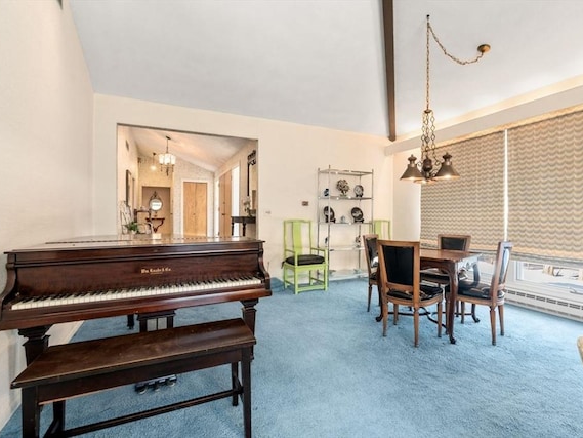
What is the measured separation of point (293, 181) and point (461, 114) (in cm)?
296

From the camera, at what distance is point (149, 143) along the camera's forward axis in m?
7.50

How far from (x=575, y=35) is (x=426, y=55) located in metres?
1.40

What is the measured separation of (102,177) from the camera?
381 cm

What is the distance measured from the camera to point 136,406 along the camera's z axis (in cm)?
171

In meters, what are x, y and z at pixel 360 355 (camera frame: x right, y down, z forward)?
(0.59, 1.16, 2.31)

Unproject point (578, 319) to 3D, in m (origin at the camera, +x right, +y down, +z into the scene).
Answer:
(3.31, 1.16, 3.08)

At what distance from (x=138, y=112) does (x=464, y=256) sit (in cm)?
454

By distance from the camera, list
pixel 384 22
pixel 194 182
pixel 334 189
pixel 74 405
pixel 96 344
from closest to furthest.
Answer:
pixel 96 344 → pixel 74 405 → pixel 384 22 → pixel 334 189 → pixel 194 182

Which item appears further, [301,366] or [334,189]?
[334,189]

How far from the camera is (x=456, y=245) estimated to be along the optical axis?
142 inches

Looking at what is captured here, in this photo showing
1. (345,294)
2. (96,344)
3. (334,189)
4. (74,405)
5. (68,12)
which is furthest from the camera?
(334,189)

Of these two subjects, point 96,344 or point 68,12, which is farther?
point 68,12

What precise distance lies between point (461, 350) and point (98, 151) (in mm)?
4840

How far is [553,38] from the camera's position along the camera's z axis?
111 inches

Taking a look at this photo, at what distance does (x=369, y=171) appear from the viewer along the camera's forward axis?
5.47 m

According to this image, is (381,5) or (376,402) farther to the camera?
(381,5)

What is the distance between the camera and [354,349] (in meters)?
2.41

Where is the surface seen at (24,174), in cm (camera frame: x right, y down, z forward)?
(-166, -27, 172)

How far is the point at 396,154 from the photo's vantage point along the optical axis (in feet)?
18.7

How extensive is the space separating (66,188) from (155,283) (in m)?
1.72

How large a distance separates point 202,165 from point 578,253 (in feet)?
30.3

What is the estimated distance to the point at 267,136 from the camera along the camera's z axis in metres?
4.71
